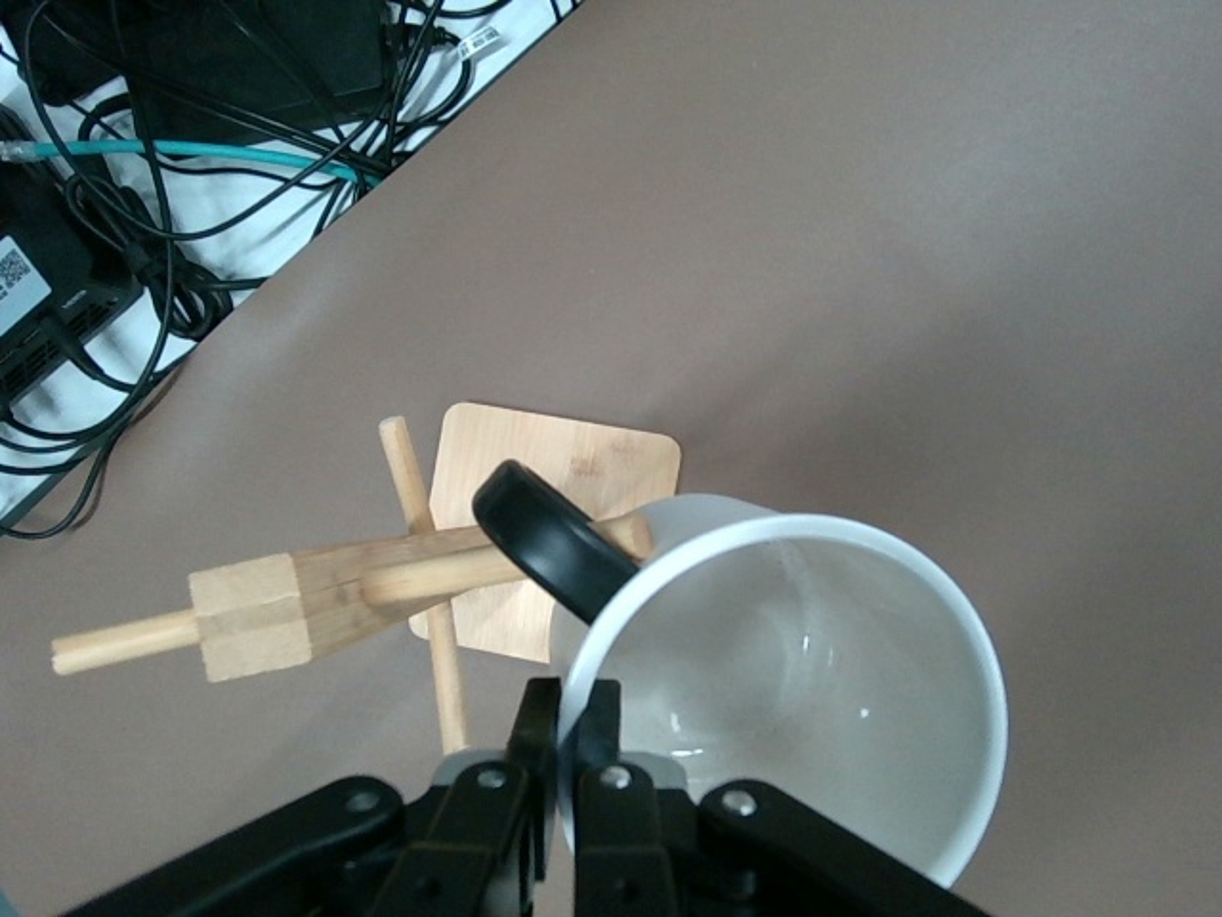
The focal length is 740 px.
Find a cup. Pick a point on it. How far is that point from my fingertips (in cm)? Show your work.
Where the fingertips would meet: pixel (570, 746), depth ≈ 16.4 cm
Cup: pixel (795, 650), depth ≈ 22.7 cm
Forward = object depth − fingertip depth = 22.7 − 16.4 = 6.3 cm
Right of the fingertips ≈ 6.5 cm
Down from the fingertips ≈ -0.6 cm
Total distance = √(forward² + right² + down²) = √(6.3² + 6.5² + (-0.6)²) = 9.1 cm
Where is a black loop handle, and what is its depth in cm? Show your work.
Location: (524, 514)
Edges: (522, 570), (576, 509)
Apparent span = √((576 − 522)² + (570 − 509)²) = 81 px
Actual span ≈ 1.7 cm
Distance from the camera = focal length × actual span ÷ apparent span = 740 × 1.7 ÷ 81 = 15.5 cm
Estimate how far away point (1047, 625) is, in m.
0.467
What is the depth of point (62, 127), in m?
0.550
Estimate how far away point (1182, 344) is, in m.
0.467
